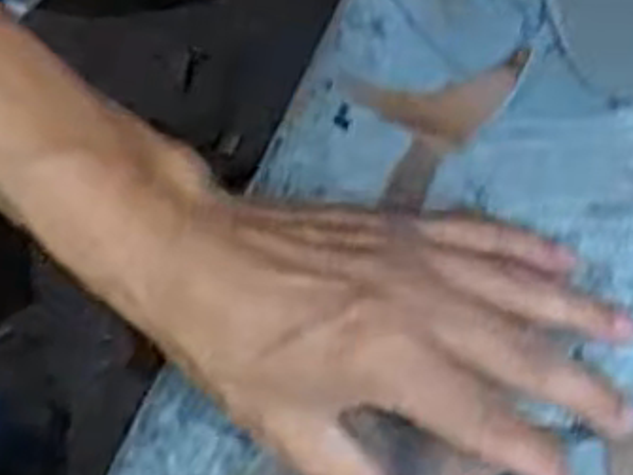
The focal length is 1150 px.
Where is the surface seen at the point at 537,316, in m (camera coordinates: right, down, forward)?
(0.075, 0.027, 0.386)

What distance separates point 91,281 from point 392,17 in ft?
0.517

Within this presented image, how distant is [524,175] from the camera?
42.0cm

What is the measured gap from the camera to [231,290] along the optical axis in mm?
362

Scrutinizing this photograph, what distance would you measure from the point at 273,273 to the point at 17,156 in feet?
0.271

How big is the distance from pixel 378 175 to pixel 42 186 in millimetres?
126

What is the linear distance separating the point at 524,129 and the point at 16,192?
182 mm

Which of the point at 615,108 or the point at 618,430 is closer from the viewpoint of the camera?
the point at 618,430

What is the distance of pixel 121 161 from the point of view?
1.189ft

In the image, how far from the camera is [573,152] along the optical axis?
42.2cm

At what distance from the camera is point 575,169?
420 mm

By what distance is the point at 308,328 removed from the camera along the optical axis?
1.166 feet

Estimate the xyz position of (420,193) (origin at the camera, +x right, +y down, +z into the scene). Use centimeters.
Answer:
(3.8, -1.6, 42.1)

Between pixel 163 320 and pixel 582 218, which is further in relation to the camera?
pixel 582 218

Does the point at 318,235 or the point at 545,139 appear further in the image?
the point at 545,139

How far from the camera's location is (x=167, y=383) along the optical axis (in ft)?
1.348

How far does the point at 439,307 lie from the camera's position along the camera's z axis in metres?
0.361

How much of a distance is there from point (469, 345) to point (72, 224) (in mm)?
127

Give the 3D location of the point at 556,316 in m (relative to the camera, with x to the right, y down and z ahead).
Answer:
(0.082, 0.027, 0.391)

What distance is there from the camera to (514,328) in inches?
14.77

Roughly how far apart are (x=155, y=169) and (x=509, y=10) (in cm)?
15.8
